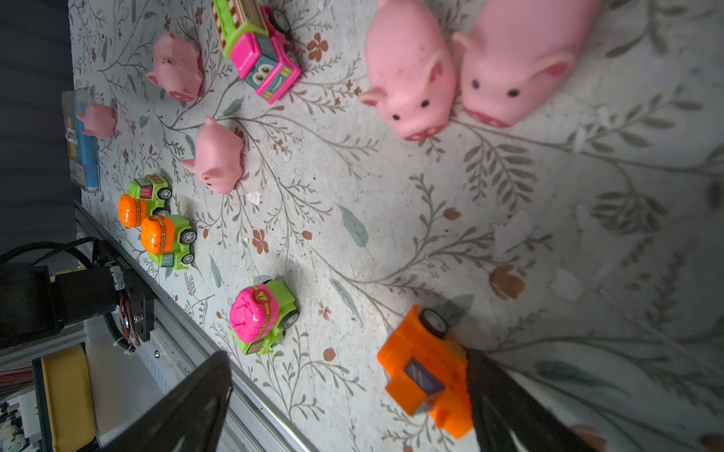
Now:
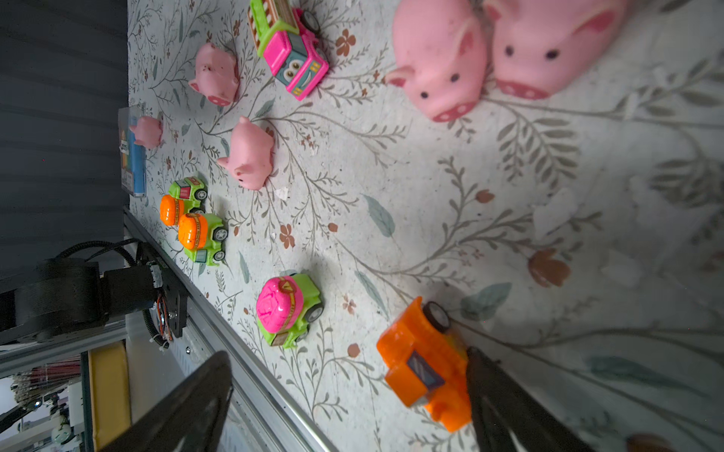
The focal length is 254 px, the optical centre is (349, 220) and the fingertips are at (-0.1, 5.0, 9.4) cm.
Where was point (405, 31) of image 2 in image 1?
[378, 52]
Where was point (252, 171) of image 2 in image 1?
[221, 175]
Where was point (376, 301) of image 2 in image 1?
[350, 308]
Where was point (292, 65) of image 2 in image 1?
[261, 69]
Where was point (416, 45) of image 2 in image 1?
[388, 67]
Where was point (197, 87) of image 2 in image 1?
[156, 81]
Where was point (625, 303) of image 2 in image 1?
[569, 315]
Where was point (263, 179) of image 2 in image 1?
[233, 182]
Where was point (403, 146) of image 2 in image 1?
[376, 159]
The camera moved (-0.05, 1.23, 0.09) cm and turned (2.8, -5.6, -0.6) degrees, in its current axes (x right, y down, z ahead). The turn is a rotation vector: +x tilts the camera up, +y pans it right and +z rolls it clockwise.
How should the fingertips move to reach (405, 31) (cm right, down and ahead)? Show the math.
Same point in image 1: (378, 52)
Lens distortion: small
Without the rotation = (378, 52) rotated by (-2.8, 5.6, 0.6) degrees = (404, 67)
Disparity in y = 67 - 31 = 36 px
Pixels from centre = 67 - 220 = -153 px
Depth = (focal length × move down - pixels from centre × move ahead) / disparity = (254 × 1.23 - (-153) × 0.09) / 36 = (312.42 - (-13.77)) / 36 = 326.19 / 36 = 9.1 cm
Right of the camera ≈ 2.0 cm
Down from the camera ≈ -6.3 cm
From the fingertips = (right, down, depth) - fingertips = (2.0, -6.3, 9.1) - (-0.1, 5.0, 9.4) = (2.1, -11.3, -0.3) cm
Would closing now pinch that exact spot? no
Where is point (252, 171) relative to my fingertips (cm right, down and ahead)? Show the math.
Same point in image 1: (221, 175)
Lens distortion: small
Without the rotation = (221, 175) rotated by (-2.8, 5.6, 0.6) degrees = (252, 188)
Disparity in y = 188 - 171 = 17 px
Pixels from centre = 188 - 220 = -32 px
Depth = (focal length × move down - pixels from centre × move ahead) / disparity = (254 × 1.23 - (-32) × 0.09) / 17 = (312.42 - (-2.88)) / 17 = 315.3 / 17 = 18.5 cm
Right of the camera ≈ -7.0 cm
Down from the camera ≈ -3.3 cm
From the fingertips = (right, down, depth) - fingertips = (-7.0, -3.3, 18.5) - (-0.1, 5.0, 9.4) = (-6.9, -8.3, 9.1) cm
Would closing now pinch that exact spot? no
